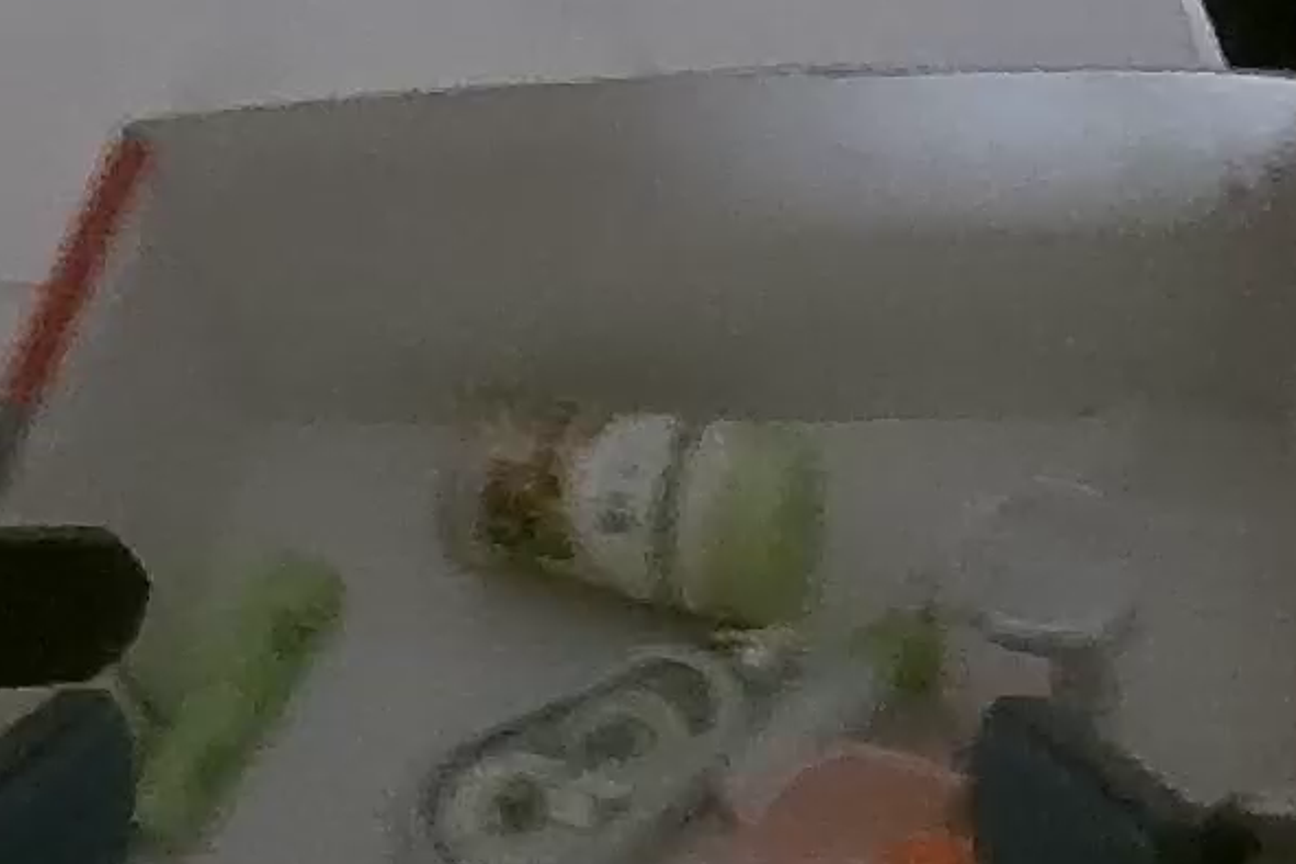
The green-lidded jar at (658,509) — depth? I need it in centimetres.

33.2 cm

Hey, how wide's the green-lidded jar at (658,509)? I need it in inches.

1.5 in

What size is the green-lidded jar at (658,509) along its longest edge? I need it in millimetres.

80 mm

